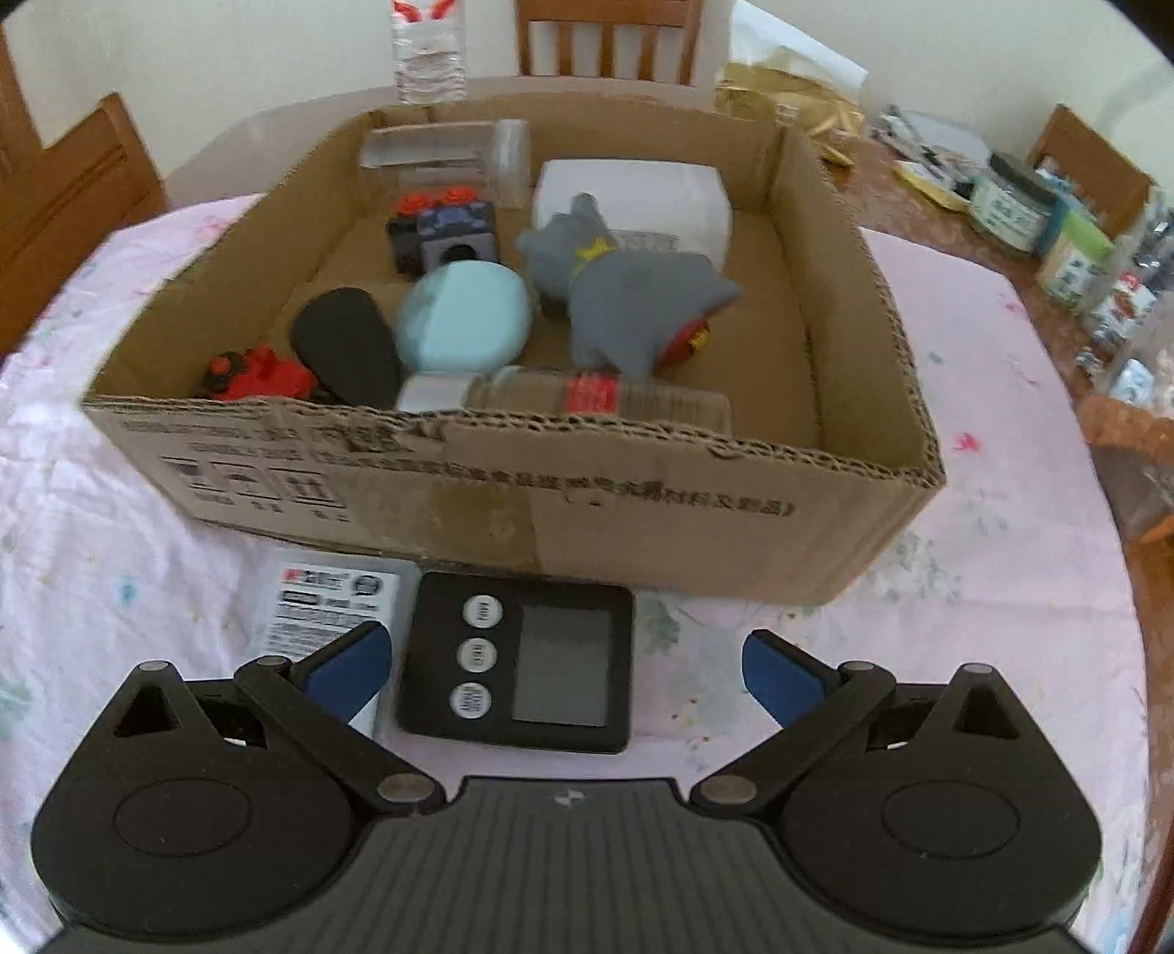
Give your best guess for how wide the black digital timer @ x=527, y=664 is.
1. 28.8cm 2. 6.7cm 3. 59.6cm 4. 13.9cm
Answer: 2. 6.7cm
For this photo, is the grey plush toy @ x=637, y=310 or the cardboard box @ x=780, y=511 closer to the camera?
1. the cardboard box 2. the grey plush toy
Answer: 1. the cardboard box
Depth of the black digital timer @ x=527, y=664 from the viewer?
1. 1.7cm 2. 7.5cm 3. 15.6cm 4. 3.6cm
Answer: 3. 15.6cm
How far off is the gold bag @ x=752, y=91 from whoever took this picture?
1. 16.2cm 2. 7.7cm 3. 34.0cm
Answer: 3. 34.0cm
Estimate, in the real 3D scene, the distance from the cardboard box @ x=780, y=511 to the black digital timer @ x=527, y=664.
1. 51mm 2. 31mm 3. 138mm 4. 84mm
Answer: 4. 84mm
